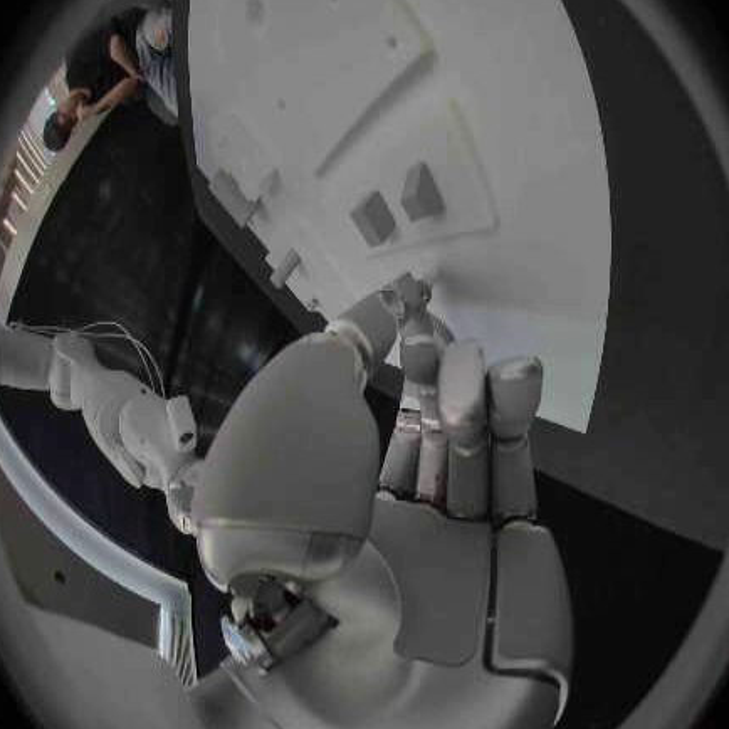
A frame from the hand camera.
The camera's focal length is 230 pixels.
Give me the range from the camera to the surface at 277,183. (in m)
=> About 0.171 m
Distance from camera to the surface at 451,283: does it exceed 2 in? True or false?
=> True
